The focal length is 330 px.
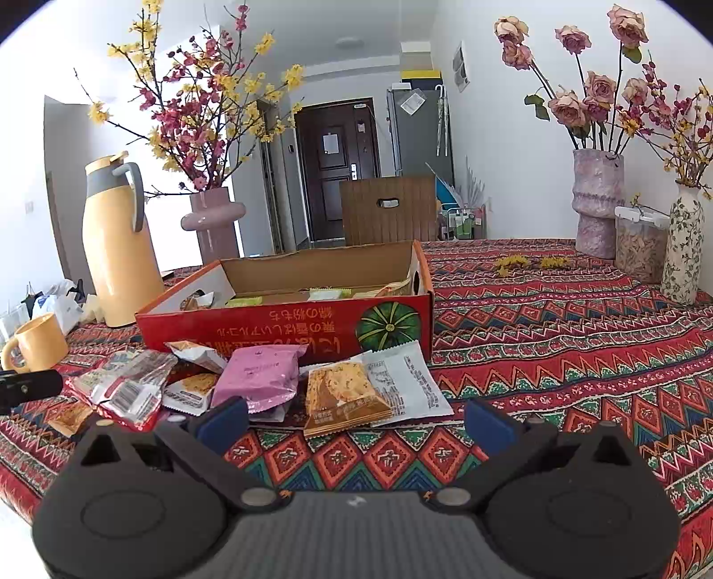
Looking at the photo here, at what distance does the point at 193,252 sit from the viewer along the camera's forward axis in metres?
2.908

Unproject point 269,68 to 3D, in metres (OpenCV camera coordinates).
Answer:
(-1.106, -3.184, 3.169)

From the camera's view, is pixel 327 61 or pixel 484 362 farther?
pixel 327 61

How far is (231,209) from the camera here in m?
0.636

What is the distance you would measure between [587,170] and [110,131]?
4061 mm

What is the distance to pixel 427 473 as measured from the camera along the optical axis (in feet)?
0.617

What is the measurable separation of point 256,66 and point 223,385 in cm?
414.0

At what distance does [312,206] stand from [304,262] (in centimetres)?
462.9

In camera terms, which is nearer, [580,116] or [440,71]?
[580,116]

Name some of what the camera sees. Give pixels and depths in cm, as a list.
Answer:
- pink packet (259, 374): 24.5 cm
- open red cardboard box (285, 330): 30.2 cm

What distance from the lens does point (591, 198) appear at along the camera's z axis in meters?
0.533

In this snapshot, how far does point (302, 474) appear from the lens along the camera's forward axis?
199 mm

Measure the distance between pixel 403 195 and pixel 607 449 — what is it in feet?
4.313

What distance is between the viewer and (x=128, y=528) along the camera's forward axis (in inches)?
1.51

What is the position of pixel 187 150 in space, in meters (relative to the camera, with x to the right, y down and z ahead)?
(-0.325, -0.327, 0.512)

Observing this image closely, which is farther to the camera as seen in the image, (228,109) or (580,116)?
(228,109)

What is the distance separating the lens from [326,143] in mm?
4398

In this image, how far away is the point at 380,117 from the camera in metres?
3.994
